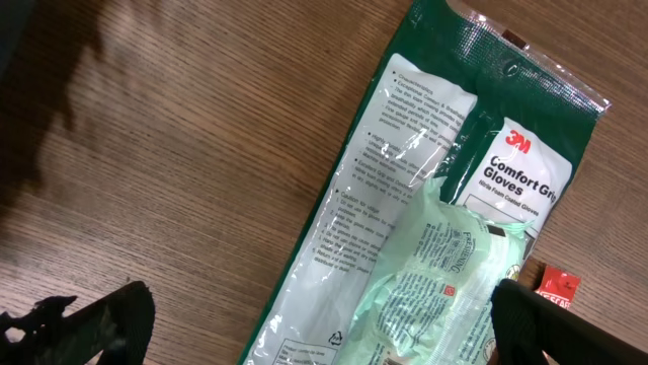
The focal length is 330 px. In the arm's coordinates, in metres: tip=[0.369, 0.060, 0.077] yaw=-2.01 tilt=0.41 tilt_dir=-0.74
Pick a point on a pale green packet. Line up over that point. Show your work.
Pale green packet: pixel (451, 252)
Spot straight below the gripper: (303, 234)
Error right in the image ≈ 0.066 m
Error up in the image ≈ -0.001 m
Image right, in the arm's axes = (cos(yaw), sin(yaw)) = (cos(-2.01), sin(-2.01)) = (-0.425, -0.905)
Image up, in the arm's axes = (-sin(yaw), cos(yaw)) = (0.905, -0.425)
Move = error right × image right + error up × image up = 0.066 × (-0.425, -0.905) + (-0.001) × (0.905, -0.425) = (-0.029, -0.059) m
Target = tip + move = (0.369, 0.060) + (-0.029, -0.059) = (0.340, 0.001) m
Distance to move = √((-0.029)² + (-0.059)²) = 0.066 m
Lined up before moving (within 0.02 m)? 0.066 ≥ 0.02, so no
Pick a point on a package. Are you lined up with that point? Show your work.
Package: pixel (451, 62)
Spot straight below the gripper: (303, 234)
Error right in the image ≈ 0.080 m
Error up in the image ≈ 0.095 m
Image right, in the arm's axes = (cos(yaw), sin(yaw)) = (cos(-2.01), sin(-2.01)) = (-0.425, -0.905)
Image up, in the arm's axes = (-sin(yaw), cos(yaw)) = (0.905, -0.425)
Move = error right × image right + error up × image up = 0.080 × (-0.425, -0.905) + 0.095 × (0.905, -0.425) = (0.052, -0.113) m
Target = tip + move = (0.369, 0.060) + (0.052, -0.113) = (0.421, -0.053) m
Distance to move = √(0.052² + (-0.113)²) = 0.124 m
Lined up (within 0.02 m)? 0.124 ≥ 0.02, so no
